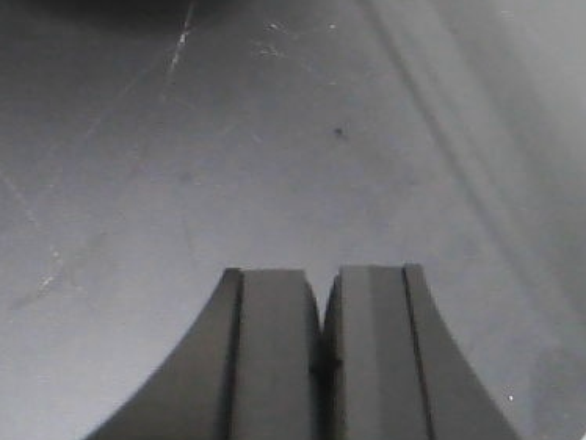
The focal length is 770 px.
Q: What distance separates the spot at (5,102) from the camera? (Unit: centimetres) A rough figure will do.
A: 29 centimetres.
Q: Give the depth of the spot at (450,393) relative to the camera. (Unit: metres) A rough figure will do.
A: 0.09 metres.
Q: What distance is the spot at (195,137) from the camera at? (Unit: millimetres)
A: 334 millimetres.
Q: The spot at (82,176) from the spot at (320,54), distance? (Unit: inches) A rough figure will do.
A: 6 inches.
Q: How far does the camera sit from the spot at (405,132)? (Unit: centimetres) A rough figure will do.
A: 41 centimetres.
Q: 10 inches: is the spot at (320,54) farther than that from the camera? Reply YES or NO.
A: YES.
